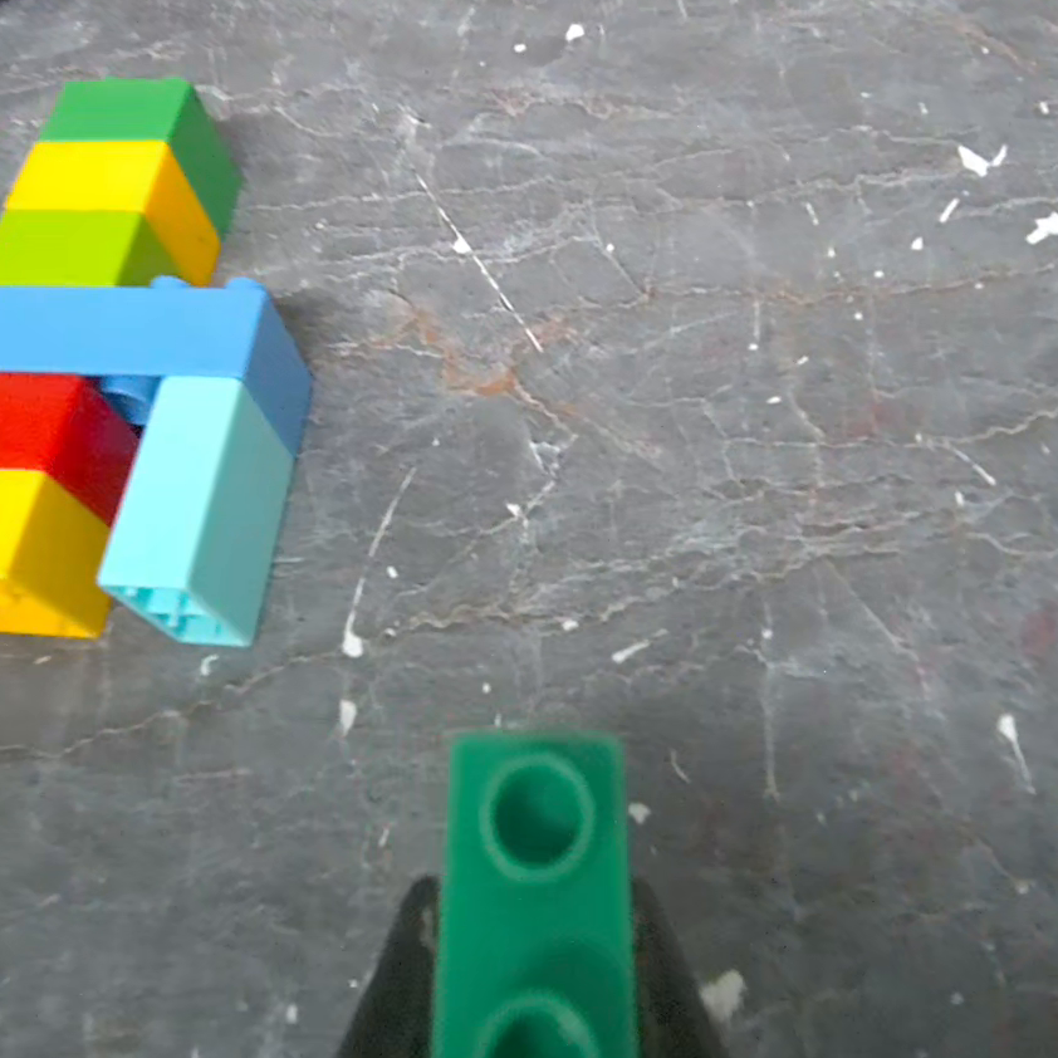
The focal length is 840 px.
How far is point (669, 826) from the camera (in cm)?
14.3
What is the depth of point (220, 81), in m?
0.237
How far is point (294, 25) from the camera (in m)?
0.247
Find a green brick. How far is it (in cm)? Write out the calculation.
Position in the image: (533, 1022)
Edge pixels: (437, 960), (632, 960)
Apparent span = 632 - 437 = 195 px
True span ≈ 1.6 cm
Depth = focal length × true span / apparent span = 840 × 1.6 / 195 = 6.9 cm
